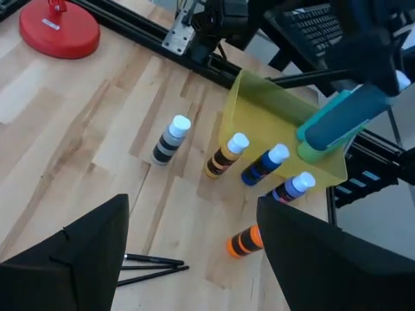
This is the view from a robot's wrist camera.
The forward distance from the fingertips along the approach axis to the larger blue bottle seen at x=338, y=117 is 34.4 cm.
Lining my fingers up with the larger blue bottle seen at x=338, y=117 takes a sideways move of 26.1 cm right.
